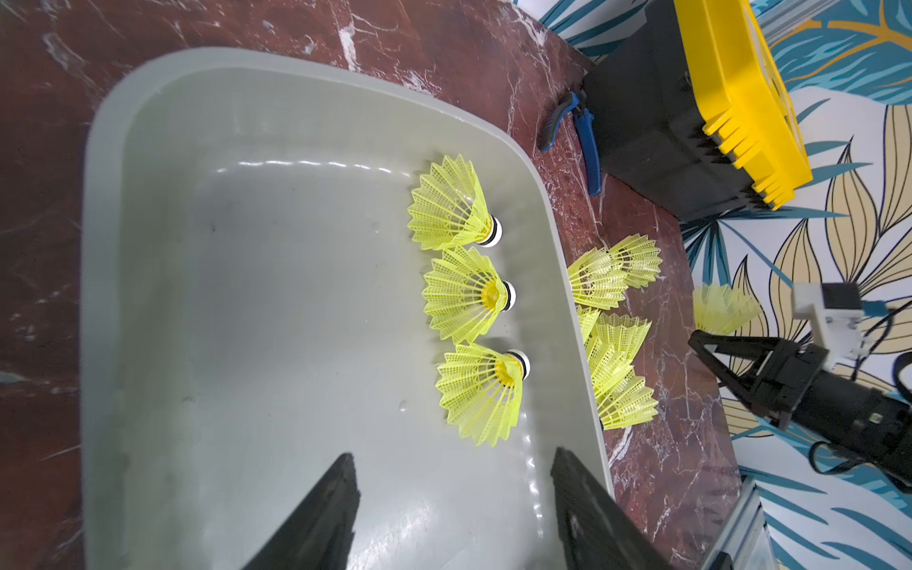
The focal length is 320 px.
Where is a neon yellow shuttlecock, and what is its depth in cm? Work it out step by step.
Position in the image: (482, 376)
Endpoints: (438, 388), (520, 401)
Size in the image = sqrt((520 - 438)**2 + (401 - 388)**2) = 83 px
True size ~ 6.0 cm
Distance from the camera = focal length * true size / size in the image = 320 * 6.0 / 83 = 23.1 cm
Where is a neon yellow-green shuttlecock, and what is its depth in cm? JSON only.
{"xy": [634, 252], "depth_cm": 38.6}
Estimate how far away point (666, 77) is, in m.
0.363
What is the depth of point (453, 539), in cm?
21.9
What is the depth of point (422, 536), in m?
0.207
